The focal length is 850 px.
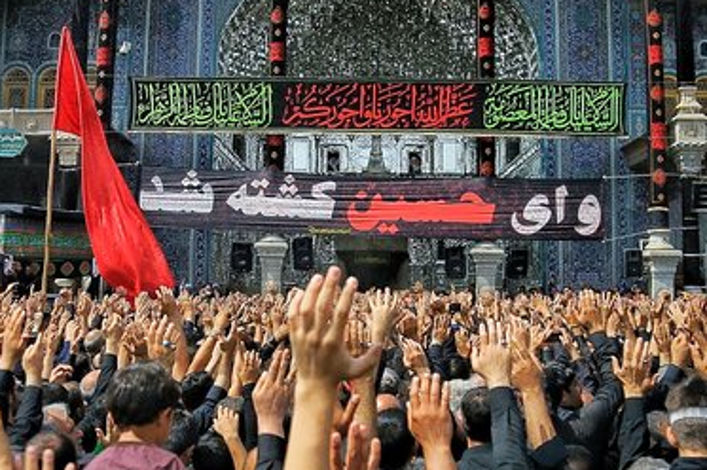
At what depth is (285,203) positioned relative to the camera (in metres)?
15.6

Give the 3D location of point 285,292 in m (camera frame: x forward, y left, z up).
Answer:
(17.50, 1.40, -1.18)

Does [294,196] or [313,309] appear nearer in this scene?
[313,309]

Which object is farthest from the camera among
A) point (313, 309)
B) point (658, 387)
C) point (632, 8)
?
point (632, 8)

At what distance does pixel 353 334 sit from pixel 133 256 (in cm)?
450

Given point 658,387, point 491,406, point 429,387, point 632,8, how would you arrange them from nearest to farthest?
point 429,387 < point 491,406 < point 658,387 < point 632,8

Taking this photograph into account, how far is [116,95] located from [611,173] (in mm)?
10397

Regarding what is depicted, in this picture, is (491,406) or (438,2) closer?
(491,406)

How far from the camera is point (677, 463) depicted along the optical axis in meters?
2.31

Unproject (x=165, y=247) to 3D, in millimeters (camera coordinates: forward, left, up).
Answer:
(17580, 3864, -251)

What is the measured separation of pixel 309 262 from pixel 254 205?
58.6 inches

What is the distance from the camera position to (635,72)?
17.9 meters

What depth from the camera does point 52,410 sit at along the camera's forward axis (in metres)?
3.33

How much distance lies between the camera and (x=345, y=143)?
68.4 feet

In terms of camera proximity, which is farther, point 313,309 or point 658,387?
point 658,387

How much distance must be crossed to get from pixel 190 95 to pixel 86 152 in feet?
24.0

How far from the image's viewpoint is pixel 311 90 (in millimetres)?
15658

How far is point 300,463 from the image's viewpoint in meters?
1.54

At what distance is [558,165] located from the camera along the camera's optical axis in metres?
17.8

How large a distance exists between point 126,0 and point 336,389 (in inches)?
708

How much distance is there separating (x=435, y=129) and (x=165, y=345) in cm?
1184

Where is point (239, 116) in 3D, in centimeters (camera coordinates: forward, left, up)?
(1557, 208, 217)

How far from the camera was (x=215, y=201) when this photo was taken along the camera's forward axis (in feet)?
51.3
